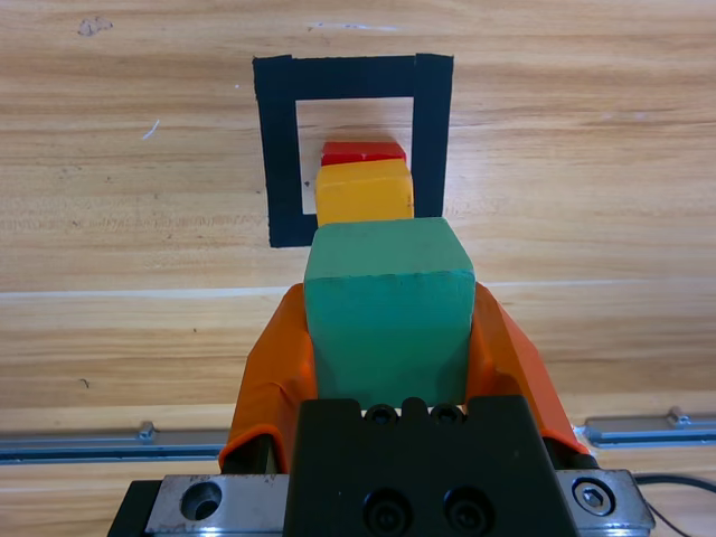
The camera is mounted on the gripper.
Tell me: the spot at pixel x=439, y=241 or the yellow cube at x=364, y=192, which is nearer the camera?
the spot at pixel x=439, y=241
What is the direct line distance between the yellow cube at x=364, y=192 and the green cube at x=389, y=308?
7.8 cm
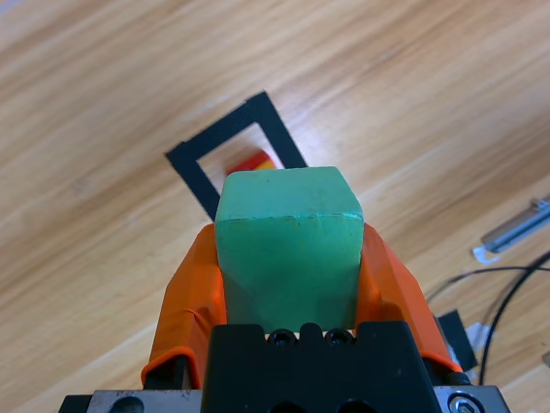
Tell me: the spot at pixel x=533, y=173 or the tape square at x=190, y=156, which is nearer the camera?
the tape square at x=190, y=156
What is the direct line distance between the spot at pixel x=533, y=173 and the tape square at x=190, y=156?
34.2 cm
